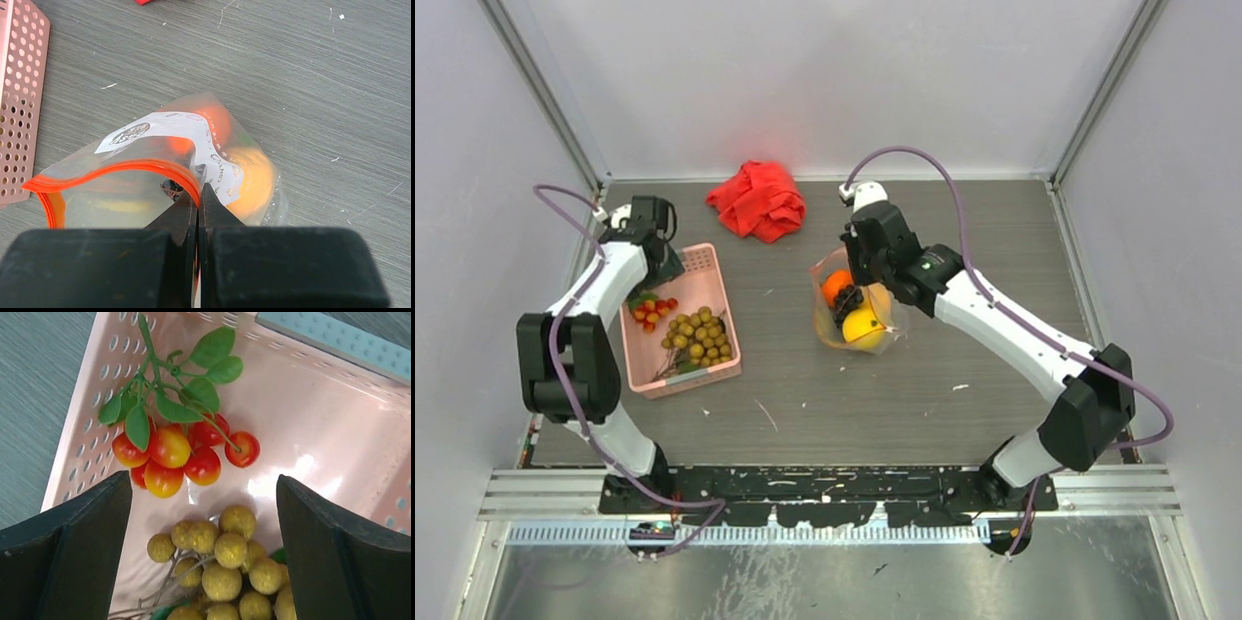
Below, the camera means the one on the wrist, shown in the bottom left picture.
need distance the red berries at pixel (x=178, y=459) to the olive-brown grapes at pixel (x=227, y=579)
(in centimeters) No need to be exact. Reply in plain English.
The vector from the red berries at pixel (x=178, y=459) to the olive-brown grapes at pixel (x=227, y=579) has a length of 9 centimetres.

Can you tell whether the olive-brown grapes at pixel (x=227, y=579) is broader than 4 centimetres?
No

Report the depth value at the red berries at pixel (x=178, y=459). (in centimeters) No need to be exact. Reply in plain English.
Measured from the camera, the red berries at pixel (x=178, y=459) is 19 centimetres away.

